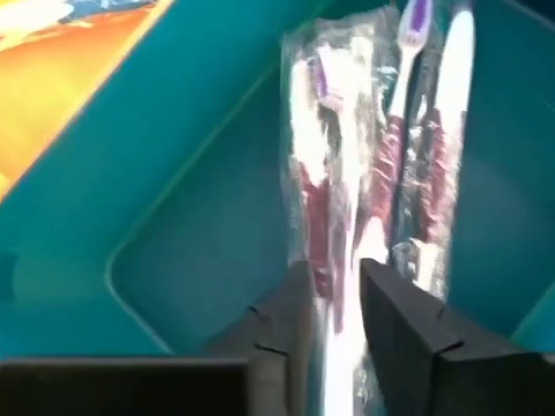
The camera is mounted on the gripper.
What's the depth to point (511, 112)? 15.3 cm
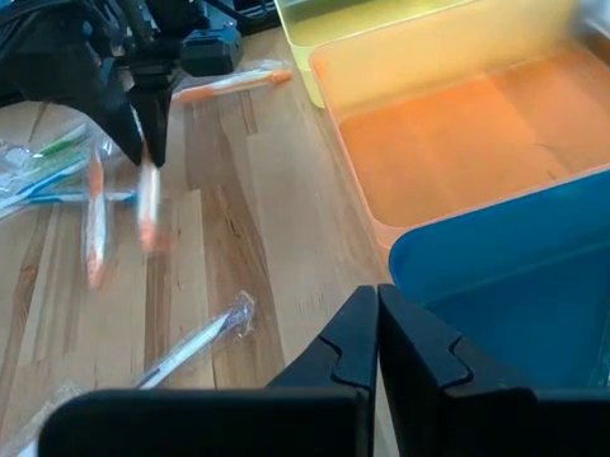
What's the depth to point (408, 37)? 31.7 cm
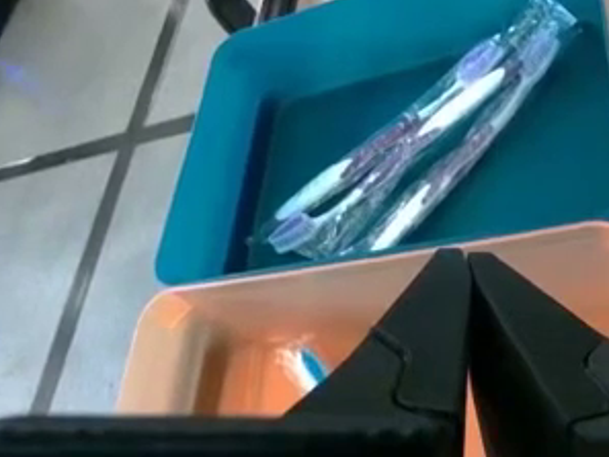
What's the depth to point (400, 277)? 30.7 cm
